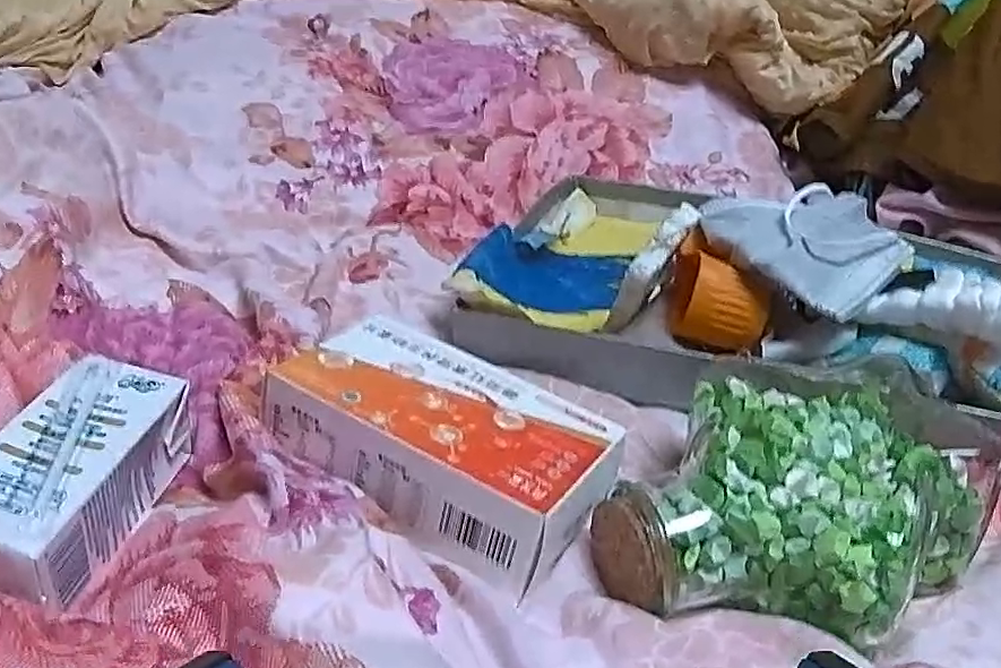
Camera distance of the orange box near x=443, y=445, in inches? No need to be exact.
~12in

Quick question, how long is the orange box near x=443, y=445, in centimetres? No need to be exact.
~14cm

